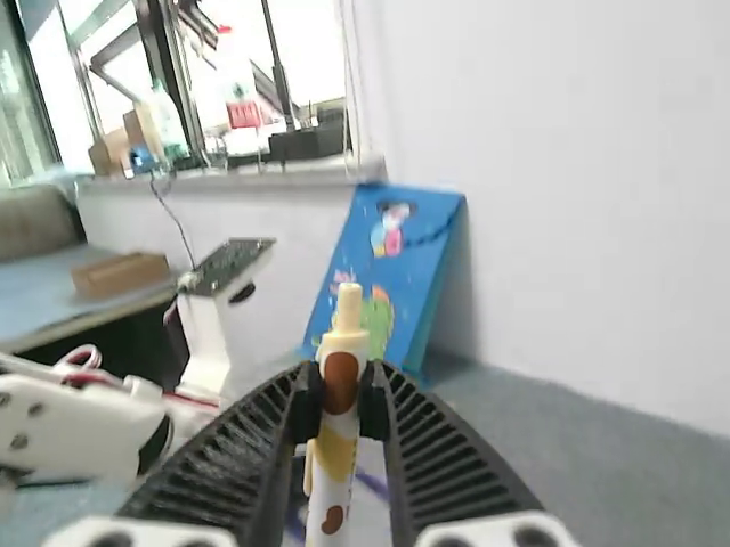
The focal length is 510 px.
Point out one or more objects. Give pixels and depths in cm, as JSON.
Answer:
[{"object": "spotted cream pen", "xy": [339, 382], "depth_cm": 12.6}]

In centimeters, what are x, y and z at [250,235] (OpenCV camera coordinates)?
(-26.7, -8.2, 109.1)

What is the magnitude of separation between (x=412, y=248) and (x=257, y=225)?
0.501 meters

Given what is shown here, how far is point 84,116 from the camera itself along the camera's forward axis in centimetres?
220.7

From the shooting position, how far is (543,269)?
57.6 centimetres

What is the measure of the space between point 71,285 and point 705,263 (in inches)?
63.97

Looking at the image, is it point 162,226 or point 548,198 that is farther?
point 162,226

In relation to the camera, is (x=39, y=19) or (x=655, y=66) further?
(x=39, y=19)

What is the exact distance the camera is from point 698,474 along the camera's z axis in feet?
1.447

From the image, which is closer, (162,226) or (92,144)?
(162,226)

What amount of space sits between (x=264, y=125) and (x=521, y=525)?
3.420ft

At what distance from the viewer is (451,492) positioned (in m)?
0.084

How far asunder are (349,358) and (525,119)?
0.480 metres

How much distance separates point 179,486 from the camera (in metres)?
0.084

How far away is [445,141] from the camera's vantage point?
624 millimetres

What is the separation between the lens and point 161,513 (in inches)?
3.04

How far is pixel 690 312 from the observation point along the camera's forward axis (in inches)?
18.78

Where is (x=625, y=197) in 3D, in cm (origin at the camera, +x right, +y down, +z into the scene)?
(23.6, -7.2, 48.9)
